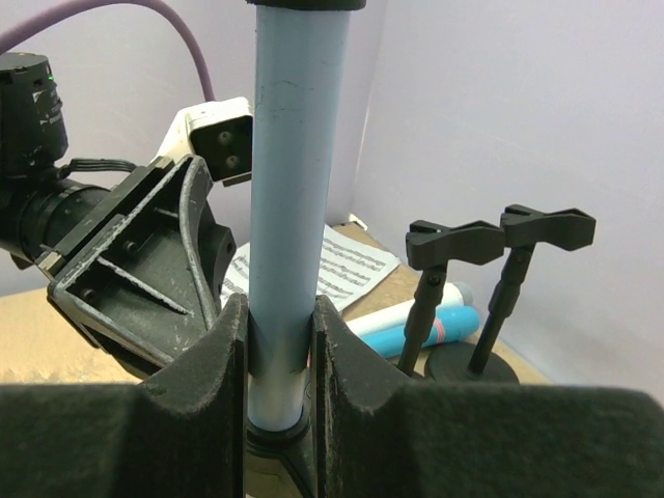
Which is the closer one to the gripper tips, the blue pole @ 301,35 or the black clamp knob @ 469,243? It would be the blue pole.
